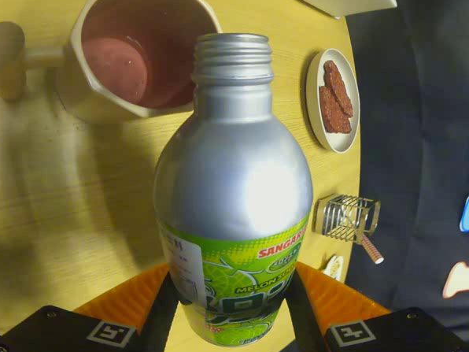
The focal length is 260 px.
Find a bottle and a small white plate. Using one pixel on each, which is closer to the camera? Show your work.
Bottle: at (231, 185), depth: about 7.8 cm
Small white plate: at (336, 142), depth: about 44.5 cm
Comparison: 7.8 < 44.5
Closer to the camera: bottle
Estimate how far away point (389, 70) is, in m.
0.58
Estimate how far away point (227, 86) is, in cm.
7.9
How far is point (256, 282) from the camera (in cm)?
9.4
